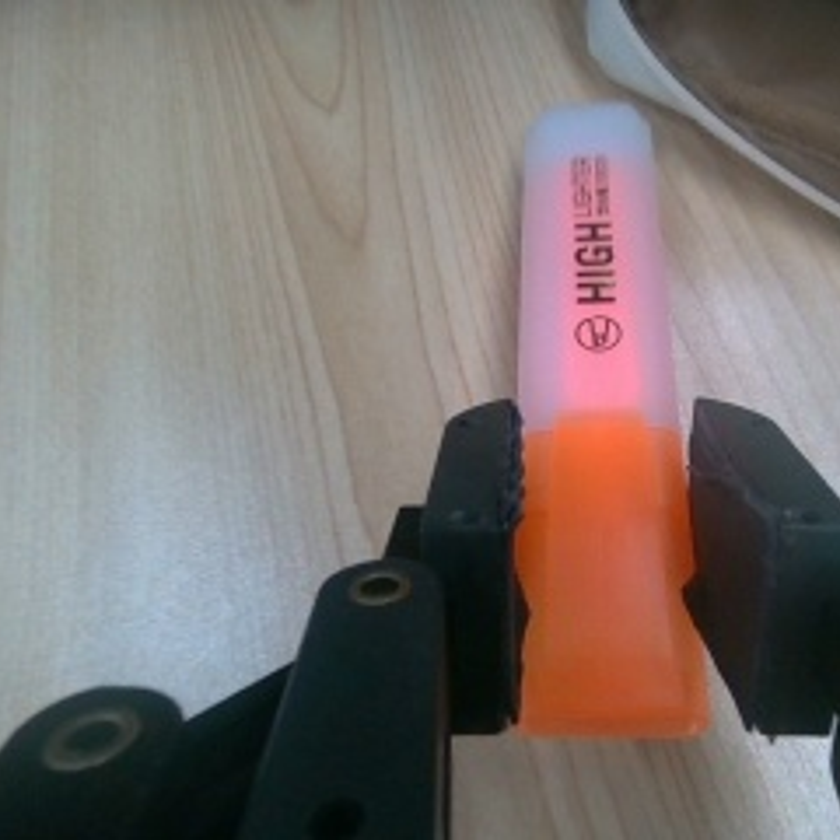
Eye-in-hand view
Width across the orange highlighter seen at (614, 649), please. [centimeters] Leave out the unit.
1.8

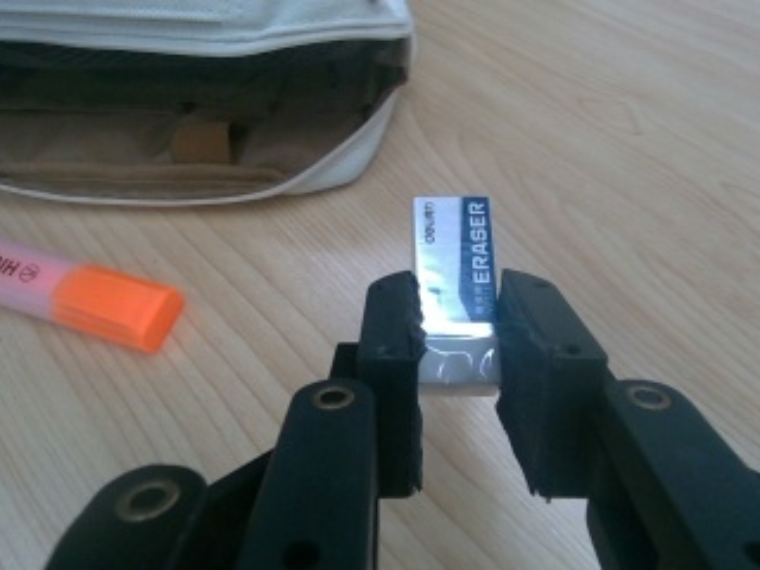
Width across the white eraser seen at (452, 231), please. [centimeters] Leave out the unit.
1.4

